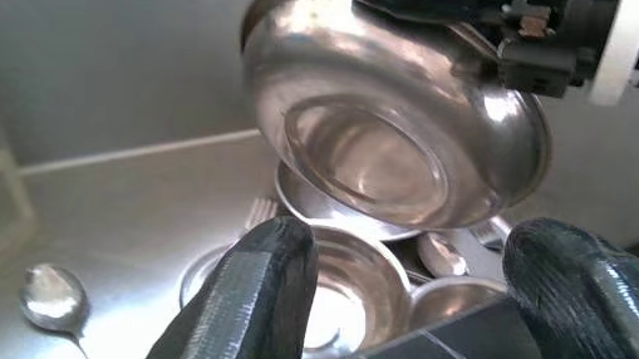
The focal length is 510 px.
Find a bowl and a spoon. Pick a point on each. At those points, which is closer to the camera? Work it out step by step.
Bowl: pixel (388, 132), depth ≈ 25.1 cm
Spoon: pixel (52, 296), depth ≈ 35.2 cm
Compare the depths: 25.1 < 35.2
Closer to the camera: bowl
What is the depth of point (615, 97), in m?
0.182
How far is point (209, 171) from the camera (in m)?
0.493
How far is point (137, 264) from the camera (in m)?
0.404
